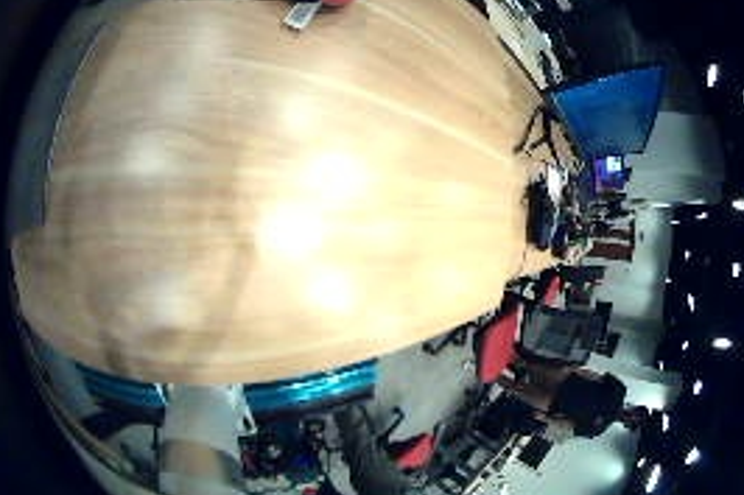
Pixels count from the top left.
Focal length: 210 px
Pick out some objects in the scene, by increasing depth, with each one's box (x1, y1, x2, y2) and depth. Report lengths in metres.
1. red chair: [475, 302, 523, 383], 1.024 m
2. red chair: [543, 274, 562, 308], 1.563 m

